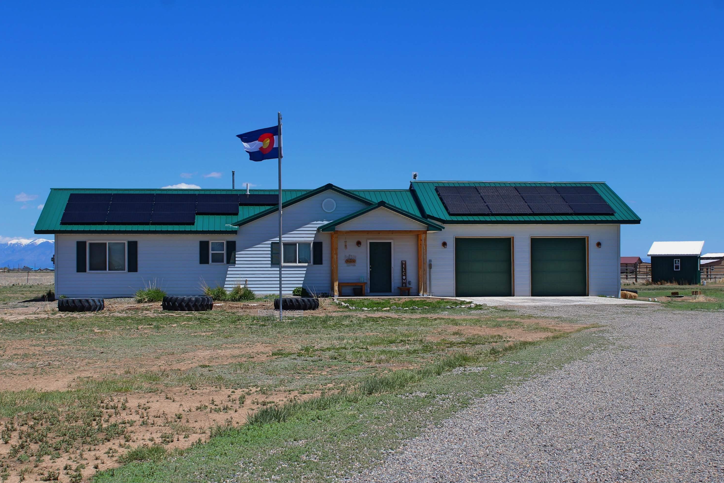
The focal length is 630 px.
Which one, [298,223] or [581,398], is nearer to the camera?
[581,398]

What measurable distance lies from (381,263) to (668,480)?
2062 cm

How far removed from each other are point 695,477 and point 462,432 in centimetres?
191

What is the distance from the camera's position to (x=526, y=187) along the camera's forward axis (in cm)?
2775

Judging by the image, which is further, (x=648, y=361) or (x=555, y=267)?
(x=555, y=267)

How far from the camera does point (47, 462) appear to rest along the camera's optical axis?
209 inches

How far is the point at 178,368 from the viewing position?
31.3 ft

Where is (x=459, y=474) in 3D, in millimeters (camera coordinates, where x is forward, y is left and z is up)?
(4796, -732, -1760)

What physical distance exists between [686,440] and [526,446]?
56.9 inches

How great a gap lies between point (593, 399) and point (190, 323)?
37.7 ft

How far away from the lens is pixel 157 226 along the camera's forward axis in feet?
81.3

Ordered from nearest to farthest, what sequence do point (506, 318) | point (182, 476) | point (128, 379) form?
point (182, 476), point (128, 379), point (506, 318)

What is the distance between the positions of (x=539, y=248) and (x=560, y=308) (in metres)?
5.91

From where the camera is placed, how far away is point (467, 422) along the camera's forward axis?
243 inches

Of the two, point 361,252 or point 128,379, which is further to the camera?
point 361,252

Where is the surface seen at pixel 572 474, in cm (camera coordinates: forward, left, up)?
(479, -158, -175)

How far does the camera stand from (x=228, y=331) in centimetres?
1459

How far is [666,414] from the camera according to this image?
642 cm

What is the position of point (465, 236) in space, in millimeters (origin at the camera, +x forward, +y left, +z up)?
(25274, -4128, 209)

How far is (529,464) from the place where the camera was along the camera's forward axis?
4995 millimetres

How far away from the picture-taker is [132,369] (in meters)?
9.43

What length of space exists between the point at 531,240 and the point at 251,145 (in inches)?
533

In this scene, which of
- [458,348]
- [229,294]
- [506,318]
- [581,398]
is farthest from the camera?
[229,294]
